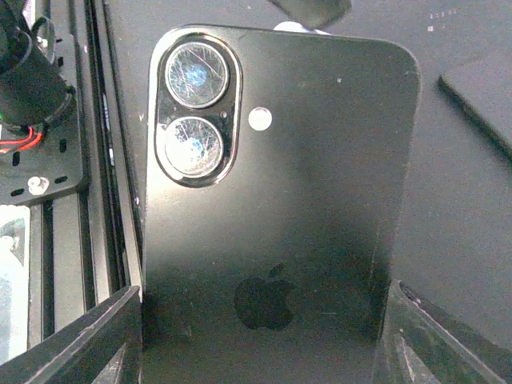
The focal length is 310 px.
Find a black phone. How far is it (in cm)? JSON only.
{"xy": [280, 131], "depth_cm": 8.2}
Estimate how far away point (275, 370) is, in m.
0.090
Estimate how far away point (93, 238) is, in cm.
24.1
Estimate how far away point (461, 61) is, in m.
0.301
